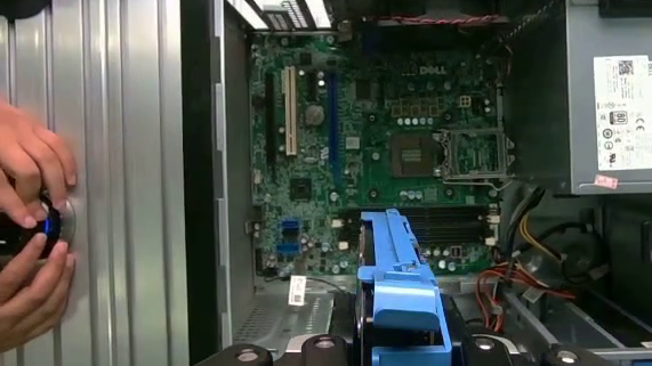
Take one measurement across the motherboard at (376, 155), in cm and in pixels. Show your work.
Physical span ≈ 24.6 cm
Opposite edges: (252, 155), (507, 155)
Apparent span = 507 − 252 = 255 px
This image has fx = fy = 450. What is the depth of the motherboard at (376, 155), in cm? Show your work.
Distance = focal length × physical span ÷ apparent span = 450 × 24.6 ÷ 255 = 43.4 cm
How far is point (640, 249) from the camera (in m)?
0.392
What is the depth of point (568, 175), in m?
0.309
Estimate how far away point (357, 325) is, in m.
0.129
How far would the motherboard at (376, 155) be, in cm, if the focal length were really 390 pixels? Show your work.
Distance = focal length × physical span ÷ apparent span = 390 × 24.6 ÷ 255 = 37.6 cm
